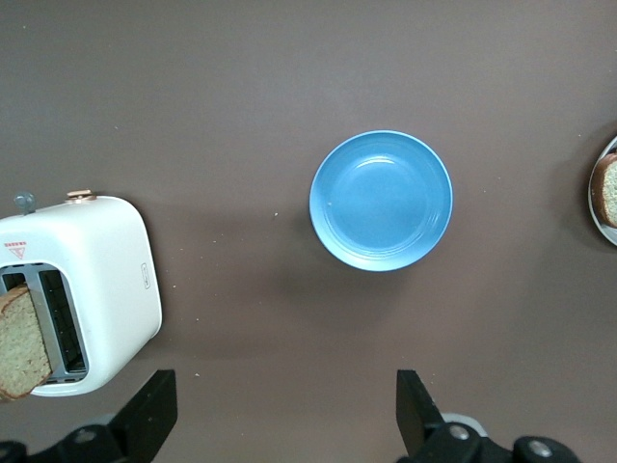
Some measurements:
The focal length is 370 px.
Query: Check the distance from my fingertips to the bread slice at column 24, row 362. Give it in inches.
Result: 15.6 inches.
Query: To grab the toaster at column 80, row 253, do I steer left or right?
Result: Left.
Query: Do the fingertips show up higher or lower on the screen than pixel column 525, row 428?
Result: Higher.
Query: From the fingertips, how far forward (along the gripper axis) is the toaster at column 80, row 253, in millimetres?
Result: 249 millimetres.
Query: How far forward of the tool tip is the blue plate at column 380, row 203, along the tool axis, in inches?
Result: 15.1 inches.
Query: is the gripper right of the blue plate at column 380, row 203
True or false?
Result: False.
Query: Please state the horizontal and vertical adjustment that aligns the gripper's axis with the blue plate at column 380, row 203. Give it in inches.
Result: Right by 4.3 inches, up by 3.0 inches.
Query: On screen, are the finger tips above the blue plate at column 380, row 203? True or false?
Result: False.
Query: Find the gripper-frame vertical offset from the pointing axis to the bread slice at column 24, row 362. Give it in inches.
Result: Down by 3.8 inches.
